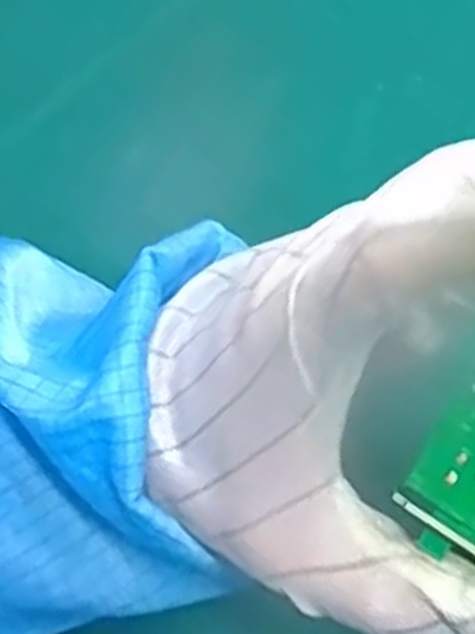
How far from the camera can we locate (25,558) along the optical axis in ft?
0.90

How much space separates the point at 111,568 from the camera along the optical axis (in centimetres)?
28.2

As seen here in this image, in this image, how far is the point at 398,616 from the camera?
0.700 ft

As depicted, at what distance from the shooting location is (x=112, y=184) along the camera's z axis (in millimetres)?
387

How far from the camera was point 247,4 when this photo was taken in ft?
1.34

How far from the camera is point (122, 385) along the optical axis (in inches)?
9.22

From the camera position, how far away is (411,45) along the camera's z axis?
0.40 meters

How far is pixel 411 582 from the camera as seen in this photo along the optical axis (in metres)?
0.21

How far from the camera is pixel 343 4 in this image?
40.7 centimetres
